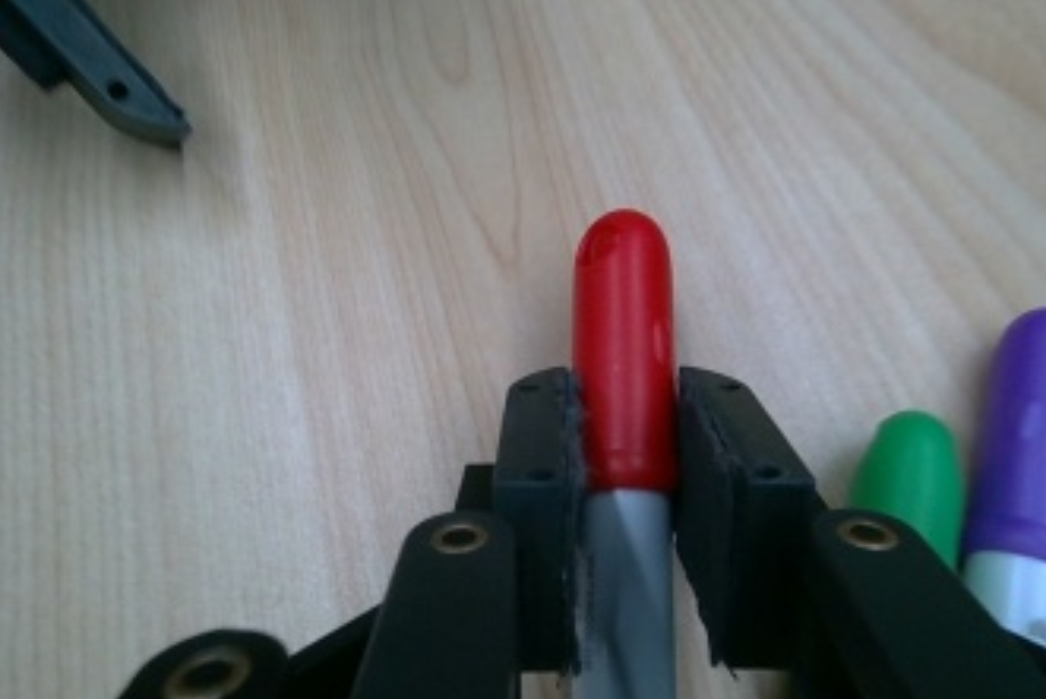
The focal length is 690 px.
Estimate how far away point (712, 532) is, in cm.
7.5
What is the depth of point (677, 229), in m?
0.138
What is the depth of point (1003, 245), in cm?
13.9
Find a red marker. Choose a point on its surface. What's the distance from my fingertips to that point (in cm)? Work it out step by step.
Where the fingertips would meet: pixel (622, 416), depth ≈ 11.2 cm
Red marker: pixel (624, 343), depth ≈ 9.4 cm
Ahead = object depth - fingertip depth = 9.4 - 11.2 = -1.8 cm
Right of the fingertips ≈ -0.1 cm
Down from the fingertips ≈ -1.1 cm
Distance = sqrt(ahead^2 + right^2 + down^2) = sqrt((-1.8)^2 + (-0.1)^2 + (-1.1)^2) = 2.1 cm
